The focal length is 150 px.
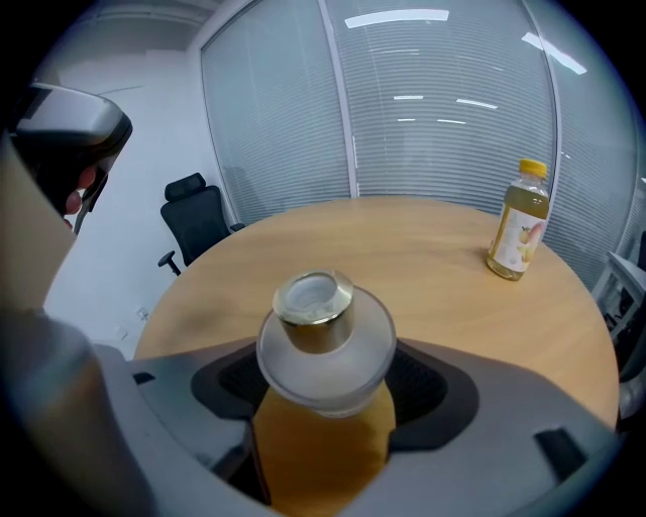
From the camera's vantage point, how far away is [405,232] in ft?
1.02

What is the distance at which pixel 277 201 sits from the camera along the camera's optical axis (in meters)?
0.98

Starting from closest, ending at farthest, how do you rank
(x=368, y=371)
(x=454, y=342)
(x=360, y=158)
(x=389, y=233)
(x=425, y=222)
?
(x=368, y=371) < (x=454, y=342) < (x=389, y=233) < (x=425, y=222) < (x=360, y=158)

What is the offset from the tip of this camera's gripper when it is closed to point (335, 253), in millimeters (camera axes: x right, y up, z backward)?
(25, 70, -166)

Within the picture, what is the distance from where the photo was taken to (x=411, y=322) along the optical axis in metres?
0.14

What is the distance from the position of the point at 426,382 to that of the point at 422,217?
0.45 metres

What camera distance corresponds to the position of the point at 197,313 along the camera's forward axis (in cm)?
18.4

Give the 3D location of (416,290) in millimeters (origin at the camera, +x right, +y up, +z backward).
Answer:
(112, -33, -170)

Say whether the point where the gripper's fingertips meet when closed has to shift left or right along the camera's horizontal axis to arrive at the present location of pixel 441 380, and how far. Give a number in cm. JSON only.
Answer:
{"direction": "right", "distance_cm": 5.3}

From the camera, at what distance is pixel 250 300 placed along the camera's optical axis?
0.20 m

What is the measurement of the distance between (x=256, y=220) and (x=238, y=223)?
170mm

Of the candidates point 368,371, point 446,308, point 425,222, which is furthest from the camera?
point 425,222

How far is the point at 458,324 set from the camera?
0.12 m

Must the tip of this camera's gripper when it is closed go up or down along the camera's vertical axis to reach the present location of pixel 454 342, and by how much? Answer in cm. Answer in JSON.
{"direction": "down", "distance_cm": 2.1}

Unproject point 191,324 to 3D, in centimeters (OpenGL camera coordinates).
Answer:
(-19.0, -8.7, -16.6)

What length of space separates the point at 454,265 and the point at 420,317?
12.7cm

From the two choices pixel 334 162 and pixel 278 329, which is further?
pixel 334 162

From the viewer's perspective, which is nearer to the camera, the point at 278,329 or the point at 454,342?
the point at 278,329

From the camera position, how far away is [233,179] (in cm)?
100.7

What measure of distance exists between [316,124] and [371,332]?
0.92 m

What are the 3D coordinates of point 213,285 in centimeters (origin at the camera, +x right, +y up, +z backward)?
(-20.7, -4.0, -24.3)

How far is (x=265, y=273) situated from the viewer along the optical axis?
0.829 ft

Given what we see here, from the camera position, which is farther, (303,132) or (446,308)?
(303,132)

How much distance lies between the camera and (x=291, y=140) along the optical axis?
709 millimetres

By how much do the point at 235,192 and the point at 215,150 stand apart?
40.1 centimetres

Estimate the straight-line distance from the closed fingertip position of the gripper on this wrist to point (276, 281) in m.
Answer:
0.14

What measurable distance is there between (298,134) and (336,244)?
0.78 meters
